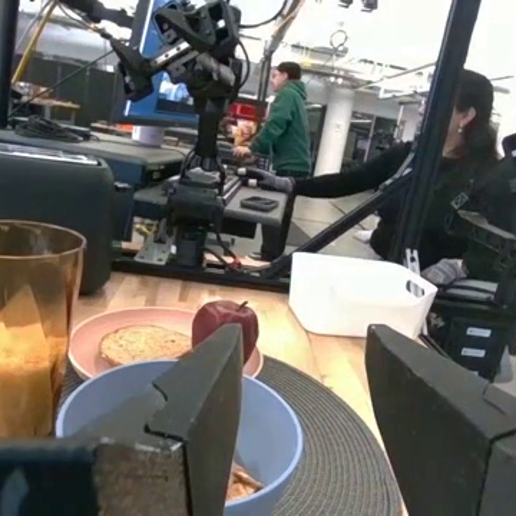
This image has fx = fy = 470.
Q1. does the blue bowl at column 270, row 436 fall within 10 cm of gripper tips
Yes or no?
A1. No.

